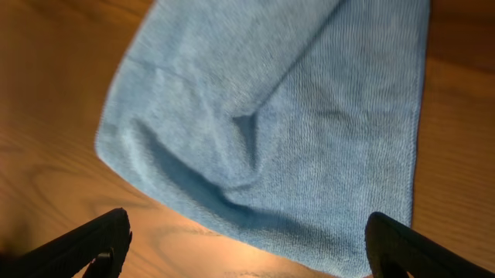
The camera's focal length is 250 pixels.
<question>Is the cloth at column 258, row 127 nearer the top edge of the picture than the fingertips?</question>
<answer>yes</answer>
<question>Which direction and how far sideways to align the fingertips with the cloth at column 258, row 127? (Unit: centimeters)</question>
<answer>1.1cm to the right</answer>
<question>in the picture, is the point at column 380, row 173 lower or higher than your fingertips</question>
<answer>higher</answer>
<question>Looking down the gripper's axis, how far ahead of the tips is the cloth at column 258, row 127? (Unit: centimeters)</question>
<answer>13.2cm</answer>
